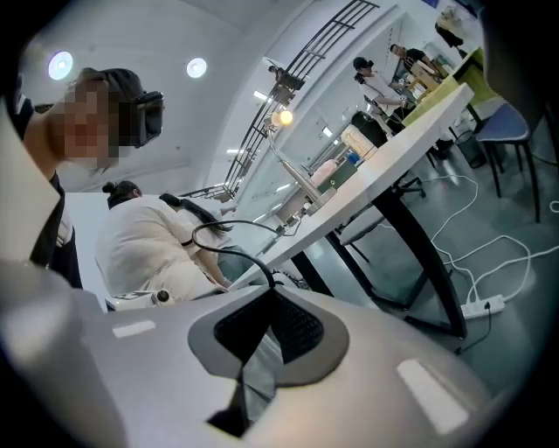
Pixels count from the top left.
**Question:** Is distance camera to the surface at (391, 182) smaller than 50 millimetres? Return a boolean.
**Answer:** False

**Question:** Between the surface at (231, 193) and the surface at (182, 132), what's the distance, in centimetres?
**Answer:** 286.8

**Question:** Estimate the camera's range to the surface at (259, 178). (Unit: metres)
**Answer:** 3.784

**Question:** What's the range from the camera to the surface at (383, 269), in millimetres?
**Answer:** 833

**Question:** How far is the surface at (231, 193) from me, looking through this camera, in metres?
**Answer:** 4.945

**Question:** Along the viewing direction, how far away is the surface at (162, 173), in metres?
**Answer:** 4.181

